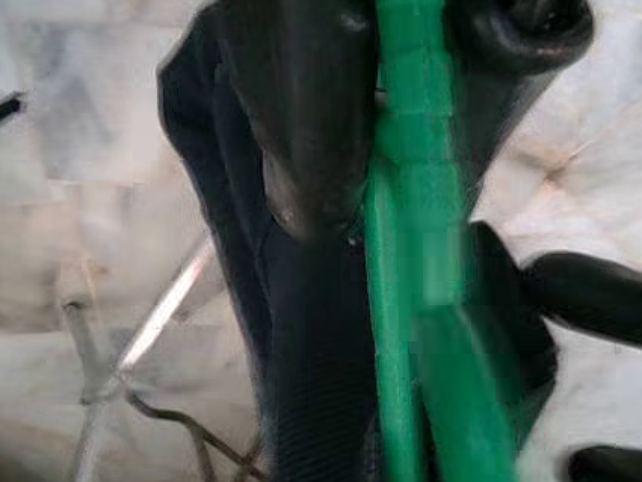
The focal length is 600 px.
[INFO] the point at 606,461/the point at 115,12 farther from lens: point at 115,12
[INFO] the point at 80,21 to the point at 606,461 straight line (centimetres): 90.0
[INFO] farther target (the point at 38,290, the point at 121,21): point at 38,290
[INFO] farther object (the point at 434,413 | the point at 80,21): point at 80,21
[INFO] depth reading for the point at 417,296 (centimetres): 6.3
